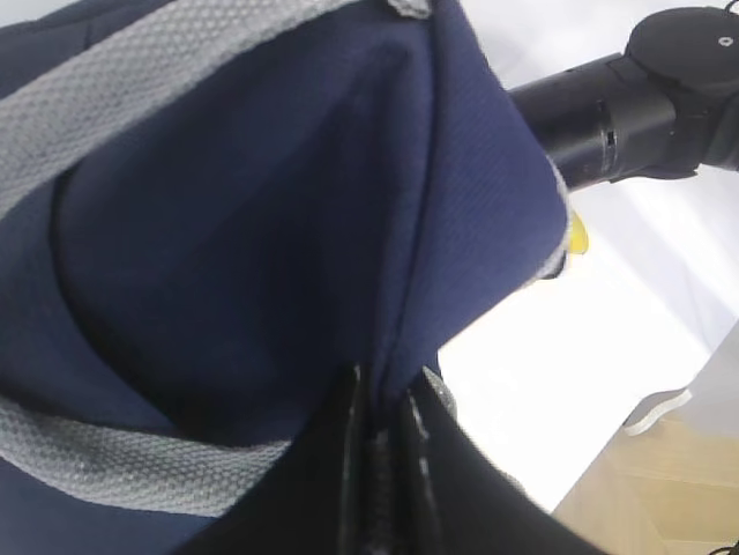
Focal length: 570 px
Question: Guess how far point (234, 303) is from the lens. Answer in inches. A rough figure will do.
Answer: The depth is 6 inches.

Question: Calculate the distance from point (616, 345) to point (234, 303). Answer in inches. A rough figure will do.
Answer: Somewhere around 15 inches.

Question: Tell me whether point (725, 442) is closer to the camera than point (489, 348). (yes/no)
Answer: No

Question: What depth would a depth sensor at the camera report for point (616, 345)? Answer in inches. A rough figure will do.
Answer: Roughly 18 inches from the viewpoint.

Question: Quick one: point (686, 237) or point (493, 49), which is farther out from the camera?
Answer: That's point (686, 237).

